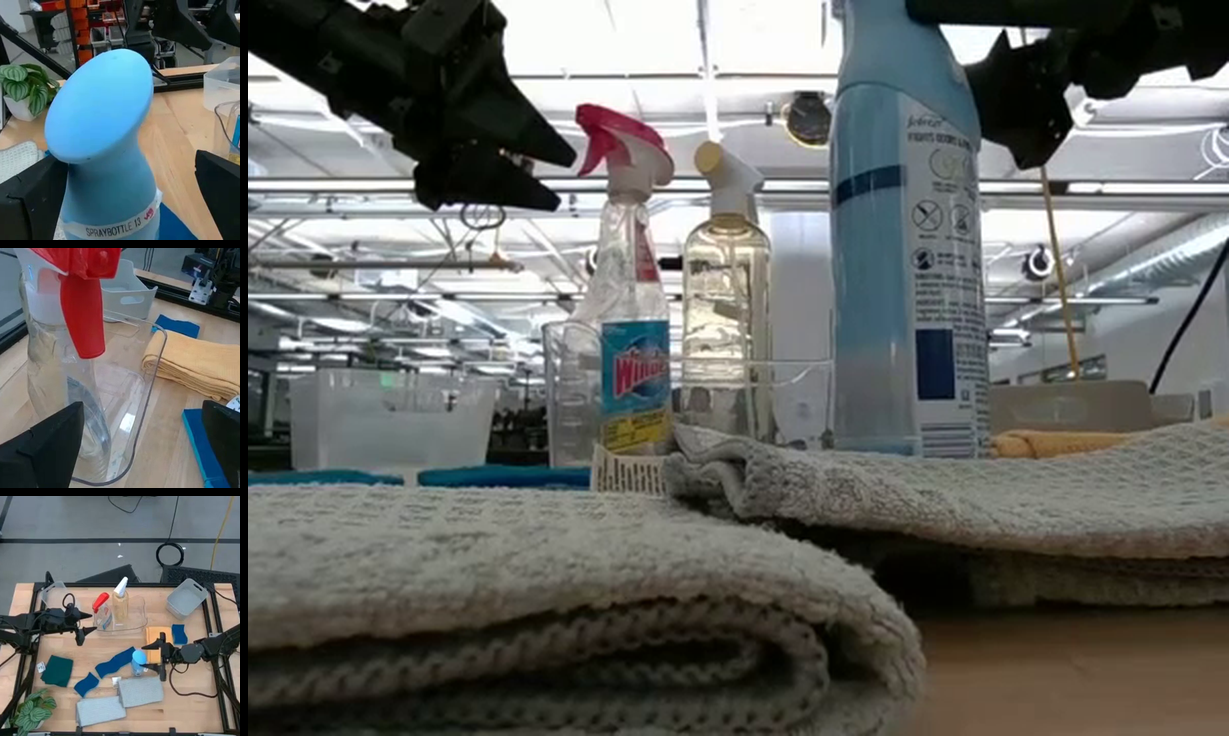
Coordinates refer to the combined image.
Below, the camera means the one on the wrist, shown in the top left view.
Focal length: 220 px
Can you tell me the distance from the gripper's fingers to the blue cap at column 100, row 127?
It measures 3.4 centimeters.

